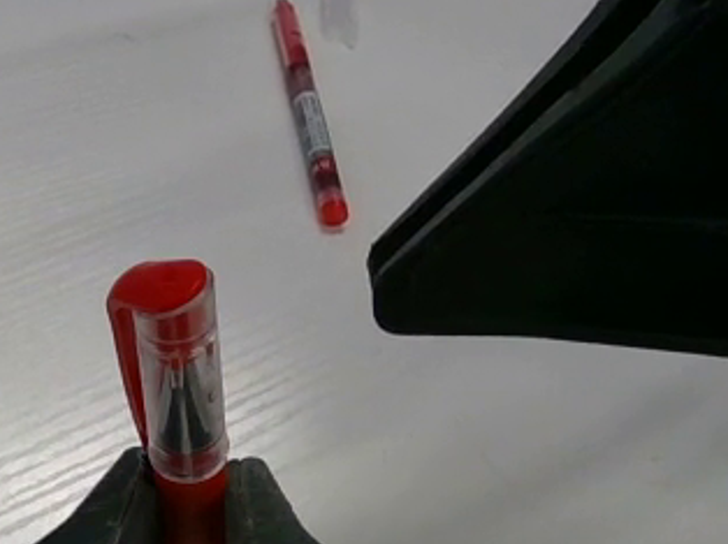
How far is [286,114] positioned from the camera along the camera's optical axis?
360 millimetres

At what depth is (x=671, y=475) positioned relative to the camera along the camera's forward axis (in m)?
0.318

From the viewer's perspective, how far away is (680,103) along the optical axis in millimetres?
164

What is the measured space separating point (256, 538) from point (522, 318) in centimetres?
9.5

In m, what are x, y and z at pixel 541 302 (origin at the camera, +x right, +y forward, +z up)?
(0.033, 0.180, -0.006)

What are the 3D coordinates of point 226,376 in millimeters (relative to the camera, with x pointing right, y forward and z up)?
(-43, 278, -32)

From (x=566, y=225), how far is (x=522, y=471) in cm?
14.3

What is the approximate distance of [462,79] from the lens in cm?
41.1

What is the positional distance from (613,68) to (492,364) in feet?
0.546

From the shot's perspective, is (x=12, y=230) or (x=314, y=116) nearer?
(x=12, y=230)

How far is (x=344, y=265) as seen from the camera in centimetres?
32.3

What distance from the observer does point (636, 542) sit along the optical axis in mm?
296

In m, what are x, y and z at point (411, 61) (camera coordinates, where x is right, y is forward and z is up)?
(0.019, 0.407, 0.089)

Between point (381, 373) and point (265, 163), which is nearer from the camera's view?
point (381, 373)

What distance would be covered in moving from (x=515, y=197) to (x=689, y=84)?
0.033 metres

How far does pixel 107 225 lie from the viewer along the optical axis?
0.975 feet

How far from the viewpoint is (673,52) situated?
0.160 m

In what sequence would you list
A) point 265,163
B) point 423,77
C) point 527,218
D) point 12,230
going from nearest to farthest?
point 527,218 < point 12,230 < point 265,163 < point 423,77

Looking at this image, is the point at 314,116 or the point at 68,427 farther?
the point at 314,116

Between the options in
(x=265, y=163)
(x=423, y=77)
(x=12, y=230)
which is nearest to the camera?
(x=12, y=230)

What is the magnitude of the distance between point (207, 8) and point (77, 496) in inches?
8.80

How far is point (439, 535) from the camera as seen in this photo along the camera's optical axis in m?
0.272

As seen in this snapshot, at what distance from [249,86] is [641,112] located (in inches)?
8.74
